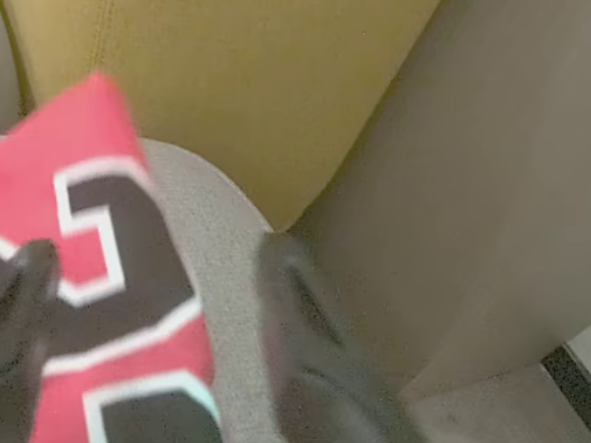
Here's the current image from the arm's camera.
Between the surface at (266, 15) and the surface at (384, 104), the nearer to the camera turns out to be the surface at (266, 15).
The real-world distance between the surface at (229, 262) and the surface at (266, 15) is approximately 189 mm.
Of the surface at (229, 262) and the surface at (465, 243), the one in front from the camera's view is the surface at (229, 262).
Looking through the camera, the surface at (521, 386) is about 865 mm away.
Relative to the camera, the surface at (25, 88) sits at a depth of 512 mm.
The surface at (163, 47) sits 449 mm from the camera.
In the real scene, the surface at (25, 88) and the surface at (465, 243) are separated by 398 mm, point to point.
